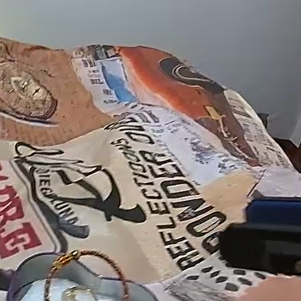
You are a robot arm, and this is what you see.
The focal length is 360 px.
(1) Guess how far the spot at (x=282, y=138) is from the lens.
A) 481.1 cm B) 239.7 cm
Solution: B) 239.7 cm
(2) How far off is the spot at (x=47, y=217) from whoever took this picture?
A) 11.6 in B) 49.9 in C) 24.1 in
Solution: A) 11.6 in
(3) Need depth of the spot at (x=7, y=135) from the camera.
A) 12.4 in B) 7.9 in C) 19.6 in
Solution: C) 19.6 in
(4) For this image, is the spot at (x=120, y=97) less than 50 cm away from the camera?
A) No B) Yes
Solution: A) No
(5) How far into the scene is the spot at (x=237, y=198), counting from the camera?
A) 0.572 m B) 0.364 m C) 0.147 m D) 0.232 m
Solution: B) 0.364 m
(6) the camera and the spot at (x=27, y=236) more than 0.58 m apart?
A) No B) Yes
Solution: A) No
